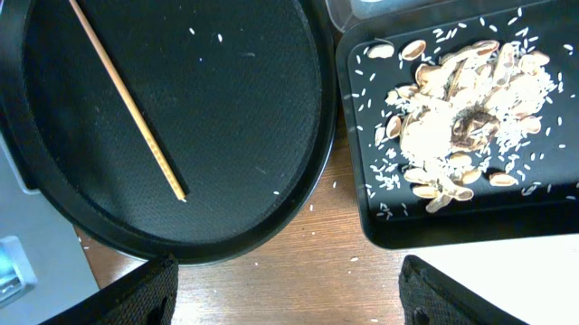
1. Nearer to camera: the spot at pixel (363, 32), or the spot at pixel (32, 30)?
the spot at pixel (363, 32)
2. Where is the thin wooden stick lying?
It is lying in the round black tray.
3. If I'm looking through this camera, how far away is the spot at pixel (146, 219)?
approximately 33.8 cm
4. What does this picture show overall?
It shows a wooden surface seen from above, with a round black tray holding a thin wooden stick and a rectangular black tray holding a pile of pale seeds and grains, with dark gripper fingers at the bottom edge.
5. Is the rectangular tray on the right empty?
No, it holds a pile of pale seeds and grains.
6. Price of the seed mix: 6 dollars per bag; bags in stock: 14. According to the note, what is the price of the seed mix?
6 dollars per bag
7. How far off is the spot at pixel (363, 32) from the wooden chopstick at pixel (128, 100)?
approximately 24.1 cm
